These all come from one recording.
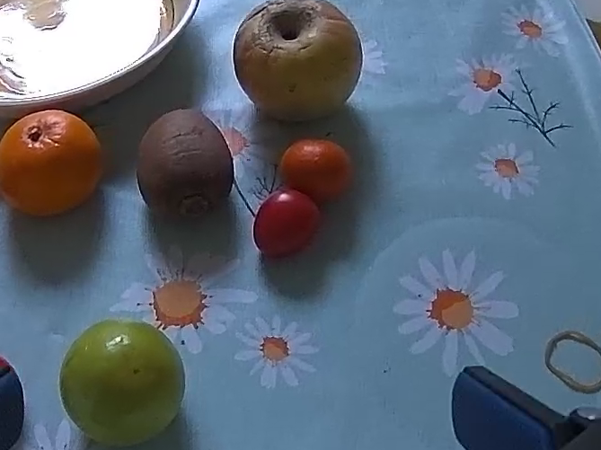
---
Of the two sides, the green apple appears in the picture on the left.
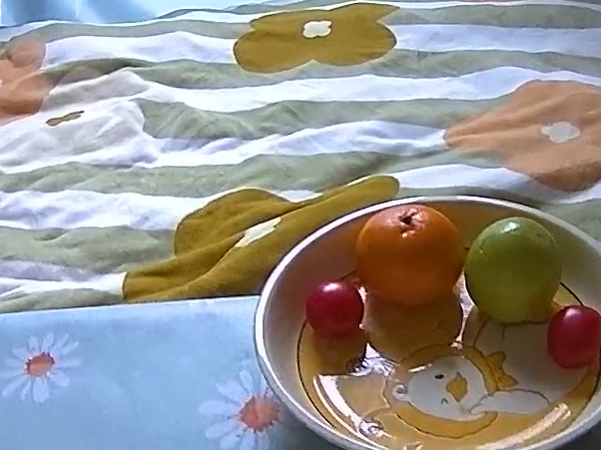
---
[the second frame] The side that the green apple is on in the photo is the right.
